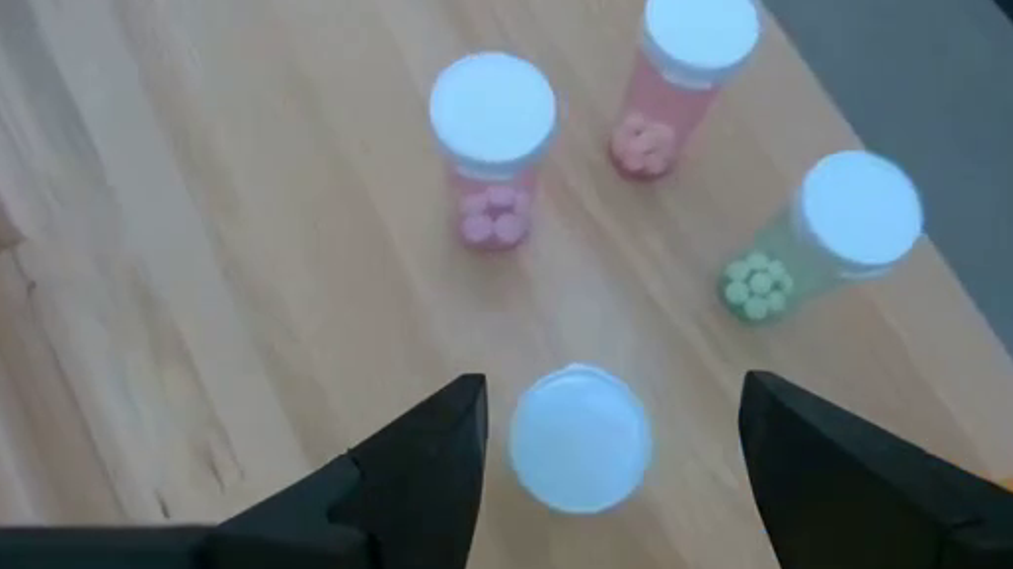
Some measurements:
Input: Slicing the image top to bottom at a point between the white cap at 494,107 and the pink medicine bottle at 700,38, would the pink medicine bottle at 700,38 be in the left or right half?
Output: right
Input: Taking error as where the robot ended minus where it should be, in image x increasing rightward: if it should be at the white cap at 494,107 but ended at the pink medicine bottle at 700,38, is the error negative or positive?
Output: positive
